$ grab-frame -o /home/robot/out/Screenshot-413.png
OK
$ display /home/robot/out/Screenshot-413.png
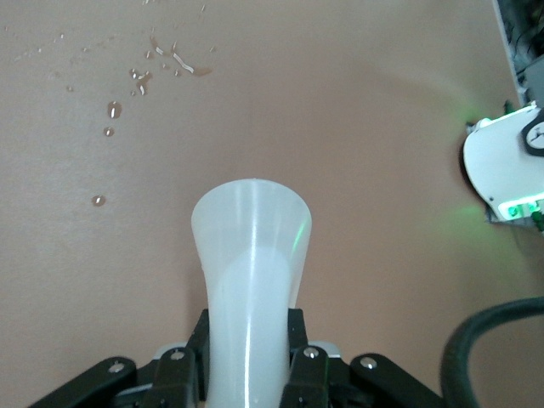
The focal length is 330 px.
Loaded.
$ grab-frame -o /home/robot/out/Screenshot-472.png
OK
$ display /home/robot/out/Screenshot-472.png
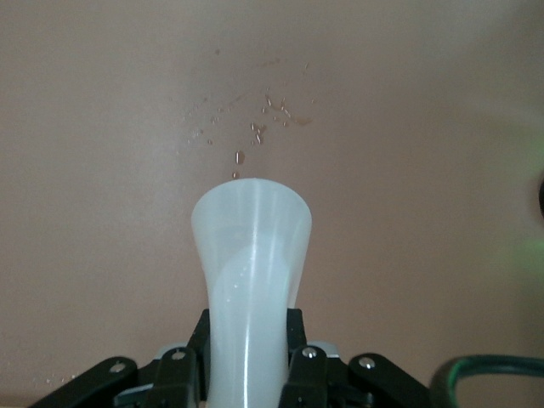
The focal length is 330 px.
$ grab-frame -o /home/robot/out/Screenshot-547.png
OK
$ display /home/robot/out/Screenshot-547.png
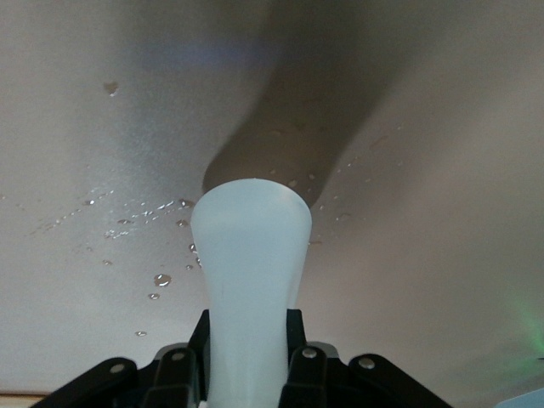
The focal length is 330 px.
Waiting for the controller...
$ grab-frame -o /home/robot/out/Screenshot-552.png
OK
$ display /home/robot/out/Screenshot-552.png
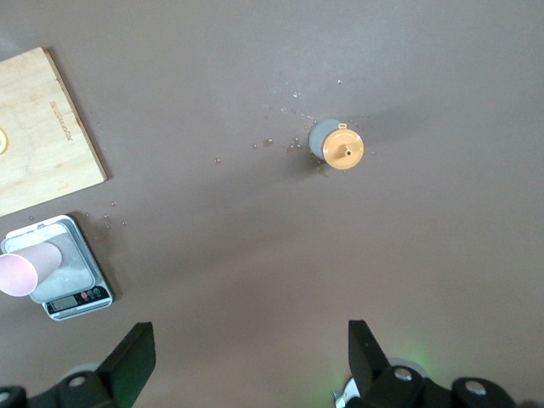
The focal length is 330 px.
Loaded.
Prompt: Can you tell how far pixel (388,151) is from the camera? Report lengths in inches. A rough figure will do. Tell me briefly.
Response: The distance from the camera to pixel (388,151) is 23 inches.

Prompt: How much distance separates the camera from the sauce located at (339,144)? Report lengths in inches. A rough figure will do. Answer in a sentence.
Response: From the look of it, the sauce located at (339,144) is 17 inches from the camera.

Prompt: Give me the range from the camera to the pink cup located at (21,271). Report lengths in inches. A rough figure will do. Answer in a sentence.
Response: From the lens, the pink cup located at (21,271) is about 21 inches away.

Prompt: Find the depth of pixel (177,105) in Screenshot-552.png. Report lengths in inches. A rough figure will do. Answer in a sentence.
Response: The picture puts pixel (177,105) in Screenshot-552.png at a depth of 23 inches.

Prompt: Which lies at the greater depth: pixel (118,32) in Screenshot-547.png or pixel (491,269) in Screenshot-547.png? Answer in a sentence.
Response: Between pixel (118,32) in Screenshot-547.png and pixel (491,269) in Screenshot-547.png, the greater distance from the camera belongs to pixel (491,269) in Screenshot-547.png.

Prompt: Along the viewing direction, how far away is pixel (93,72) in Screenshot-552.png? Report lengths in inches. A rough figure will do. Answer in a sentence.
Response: Pixel (93,72) in Screenshot-552.png has a depth from the camera of 22 inches.

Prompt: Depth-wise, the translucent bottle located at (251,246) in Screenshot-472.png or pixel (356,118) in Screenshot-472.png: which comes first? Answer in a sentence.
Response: Weighing the translucent bottle located at (251,246) in Screenshot-472.png against pixel (356,118) in Screenshot-472.png for camera distance, the nearer is the translucent bottle located at (251,246) in Screenshot-472.png.

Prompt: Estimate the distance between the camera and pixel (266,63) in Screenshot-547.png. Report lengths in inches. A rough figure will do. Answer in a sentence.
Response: Looking through the camera, pixel (266,63) in Screenshot-547.png is about 6 inches away.

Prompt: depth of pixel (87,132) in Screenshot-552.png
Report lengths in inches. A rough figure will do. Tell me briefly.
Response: The depth of pixel (87,132) in Screenshot-552.png is 23 inches.

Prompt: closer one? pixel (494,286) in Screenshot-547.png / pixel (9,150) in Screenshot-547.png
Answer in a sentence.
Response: From the camera's viewpoint, the closer of pixel (494,286) in Screenshot-547.png and pixel (9,150) in Screenshot-547.png is pixel (9,150) in Screenshot-547.png.

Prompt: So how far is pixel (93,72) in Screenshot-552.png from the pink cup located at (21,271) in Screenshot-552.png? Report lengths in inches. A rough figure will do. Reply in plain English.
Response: Straight-line distance, pixel (93,72) in Screenshot-552.png to the pink cup located at (21,271) in Screenshot-552.png: 14 inches.

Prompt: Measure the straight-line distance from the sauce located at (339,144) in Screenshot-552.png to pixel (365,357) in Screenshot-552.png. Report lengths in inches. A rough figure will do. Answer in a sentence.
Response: A string stretched from the sauce located at (339,144) in Screenshot-552.png to pixel (365,357) in Screenshot-552.png would measure 13 inches.

